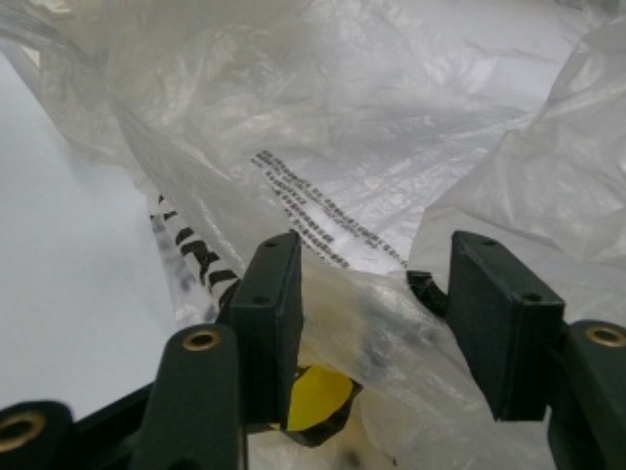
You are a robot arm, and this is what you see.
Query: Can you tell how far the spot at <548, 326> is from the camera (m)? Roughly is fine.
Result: 0.07 meters
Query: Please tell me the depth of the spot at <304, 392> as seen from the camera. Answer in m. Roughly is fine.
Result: 0.12 meters
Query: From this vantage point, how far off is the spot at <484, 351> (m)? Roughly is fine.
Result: 0.08 meters
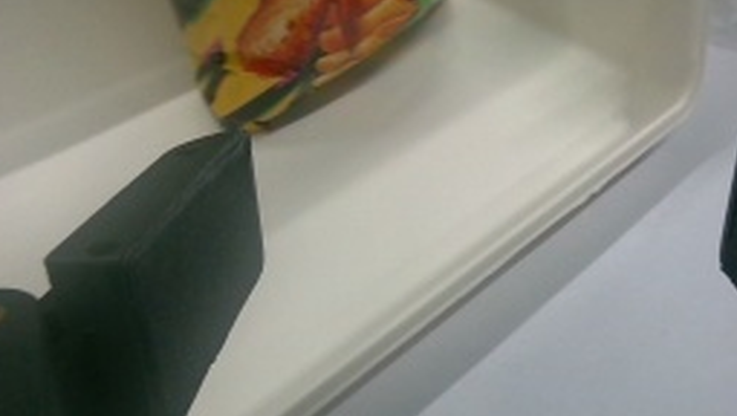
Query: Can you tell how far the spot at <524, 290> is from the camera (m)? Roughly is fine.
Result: 0.21 meters
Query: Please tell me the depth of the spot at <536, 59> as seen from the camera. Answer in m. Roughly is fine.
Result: 0.30 meters
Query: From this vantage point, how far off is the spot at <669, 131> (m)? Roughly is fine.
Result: 0.23 meters
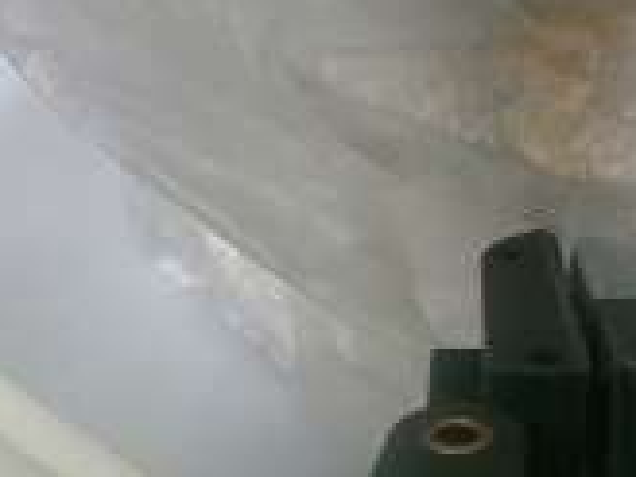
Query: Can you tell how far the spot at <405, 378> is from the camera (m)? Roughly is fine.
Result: 0.16 meters
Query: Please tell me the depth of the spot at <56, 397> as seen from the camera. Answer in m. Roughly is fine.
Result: 0.18 meters
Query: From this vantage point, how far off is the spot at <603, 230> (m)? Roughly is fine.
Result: 0.11 meters
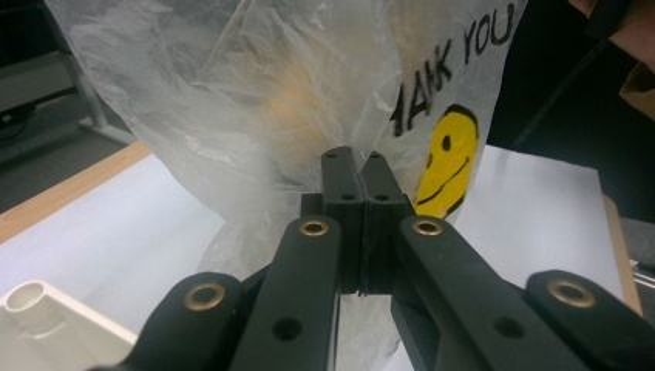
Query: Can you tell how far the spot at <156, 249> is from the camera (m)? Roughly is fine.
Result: 0.30 meters
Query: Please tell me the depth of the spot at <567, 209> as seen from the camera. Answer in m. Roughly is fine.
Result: 0.37 meters
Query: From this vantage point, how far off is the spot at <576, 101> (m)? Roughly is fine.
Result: 0.43 meters
